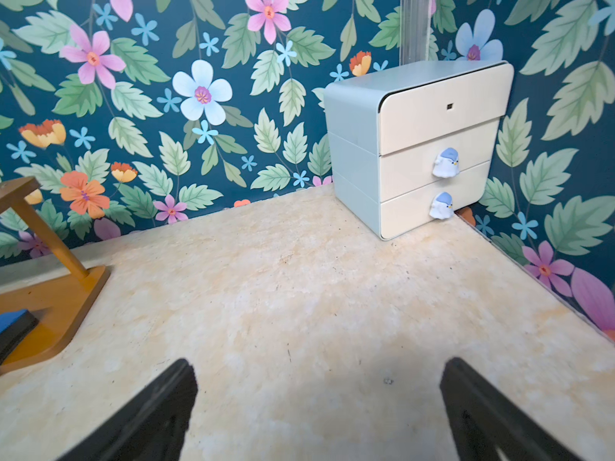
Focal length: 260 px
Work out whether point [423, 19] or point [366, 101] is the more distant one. point [423, 19]
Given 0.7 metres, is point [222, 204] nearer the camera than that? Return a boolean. true
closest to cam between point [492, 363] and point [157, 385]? point [157, 385]
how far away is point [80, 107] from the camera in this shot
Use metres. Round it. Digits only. 0.40
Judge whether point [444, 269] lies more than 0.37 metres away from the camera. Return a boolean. false
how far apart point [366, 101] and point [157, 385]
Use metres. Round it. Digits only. 0.27
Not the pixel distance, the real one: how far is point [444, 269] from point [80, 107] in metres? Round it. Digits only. 0.56
